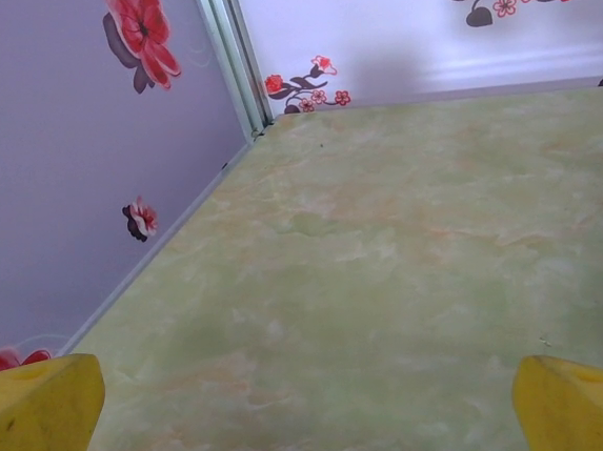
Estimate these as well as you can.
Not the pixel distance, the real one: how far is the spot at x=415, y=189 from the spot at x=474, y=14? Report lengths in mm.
221 mm or so.
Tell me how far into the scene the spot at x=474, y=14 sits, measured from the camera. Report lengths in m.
The camera is 0.406 m from the spot at x=474, y=14.
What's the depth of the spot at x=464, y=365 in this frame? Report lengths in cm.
It's about 19.3 cm away.
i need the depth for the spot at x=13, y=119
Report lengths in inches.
It's about 11.7 in away.
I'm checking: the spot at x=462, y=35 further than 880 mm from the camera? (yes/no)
No
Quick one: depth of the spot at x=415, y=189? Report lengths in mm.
Looks like 316 mm.
